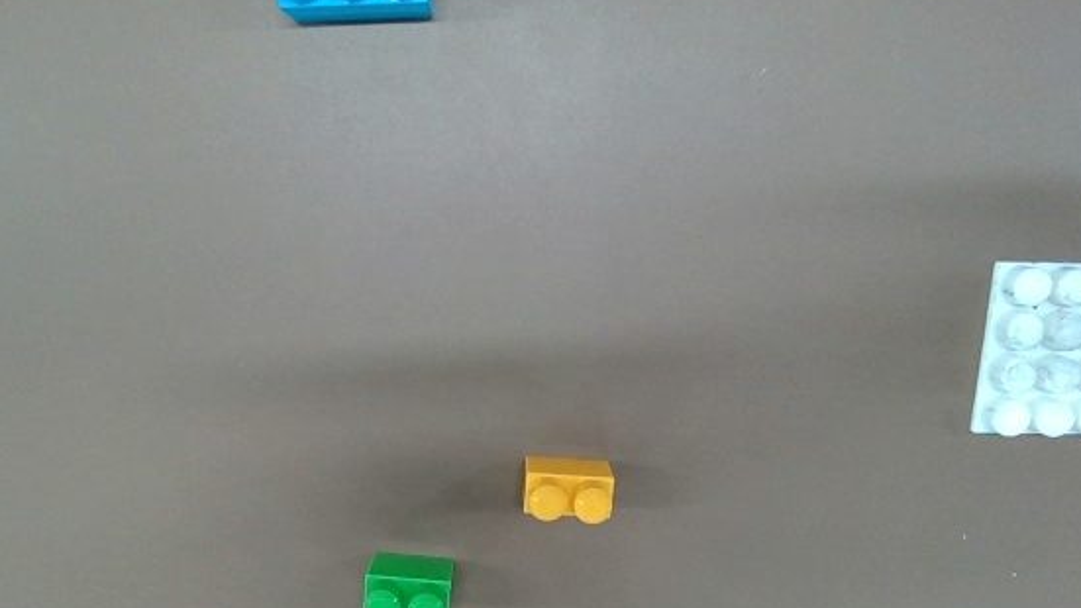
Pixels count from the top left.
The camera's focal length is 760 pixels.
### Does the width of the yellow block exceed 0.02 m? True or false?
True

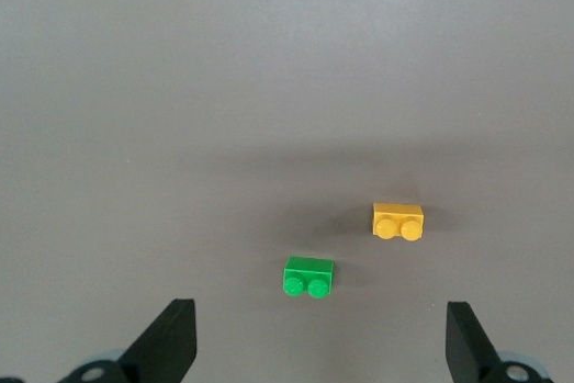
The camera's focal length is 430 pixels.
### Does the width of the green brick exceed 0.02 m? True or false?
True

